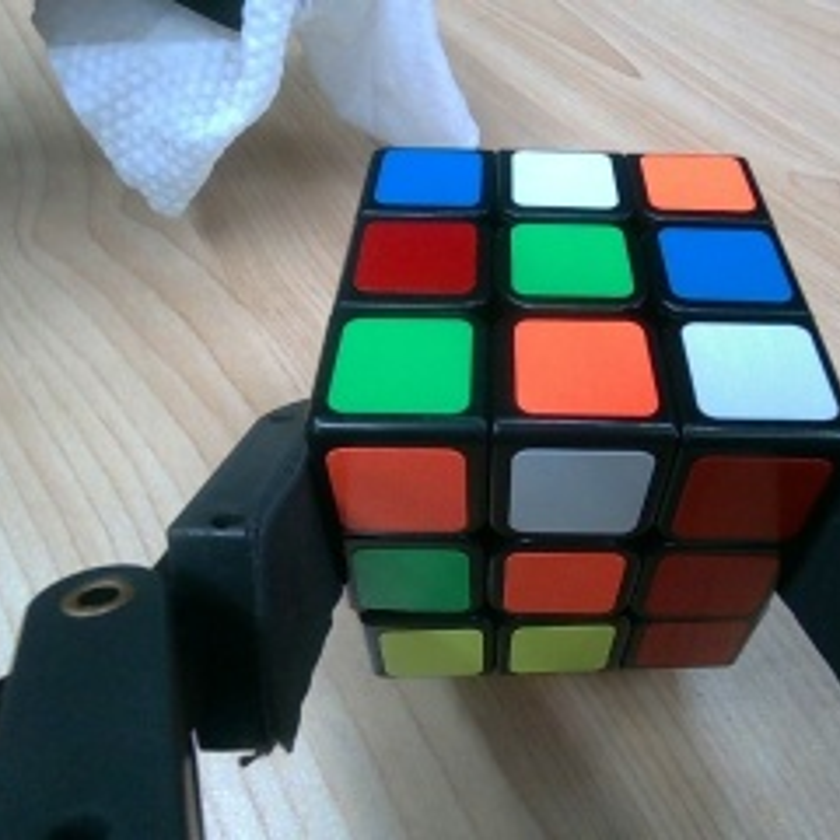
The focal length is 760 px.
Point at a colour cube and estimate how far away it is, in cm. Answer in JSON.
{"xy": [582, 432], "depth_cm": 6.8}
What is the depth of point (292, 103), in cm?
24.7
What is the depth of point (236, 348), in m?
0.185
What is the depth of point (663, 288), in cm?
8.0
